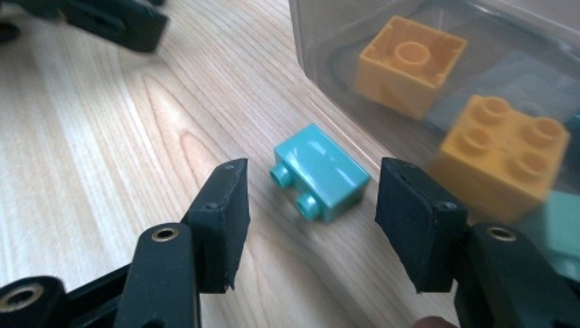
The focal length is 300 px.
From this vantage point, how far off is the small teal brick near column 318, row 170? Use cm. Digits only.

10.3

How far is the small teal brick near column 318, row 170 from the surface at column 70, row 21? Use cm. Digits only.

12.7

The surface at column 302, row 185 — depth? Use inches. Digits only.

4.1

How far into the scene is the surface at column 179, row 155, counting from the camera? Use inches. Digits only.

5.1

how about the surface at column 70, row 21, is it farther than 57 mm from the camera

yes

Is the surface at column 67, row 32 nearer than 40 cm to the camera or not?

yes

